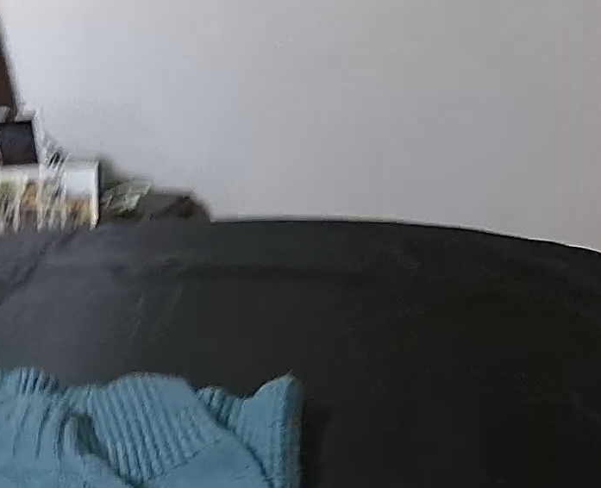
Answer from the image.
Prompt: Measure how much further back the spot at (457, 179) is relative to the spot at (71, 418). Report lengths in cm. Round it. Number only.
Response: 61

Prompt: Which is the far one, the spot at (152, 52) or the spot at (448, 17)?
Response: spot at (152, 52)

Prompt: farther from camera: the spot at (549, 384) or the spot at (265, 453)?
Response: spot at (549, 384)

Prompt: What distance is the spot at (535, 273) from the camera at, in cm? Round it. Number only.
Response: 41

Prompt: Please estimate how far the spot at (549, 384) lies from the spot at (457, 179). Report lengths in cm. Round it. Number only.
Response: 61

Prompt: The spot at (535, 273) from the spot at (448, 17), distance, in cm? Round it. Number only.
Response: 52

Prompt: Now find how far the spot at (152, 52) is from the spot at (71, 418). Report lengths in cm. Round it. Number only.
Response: 91

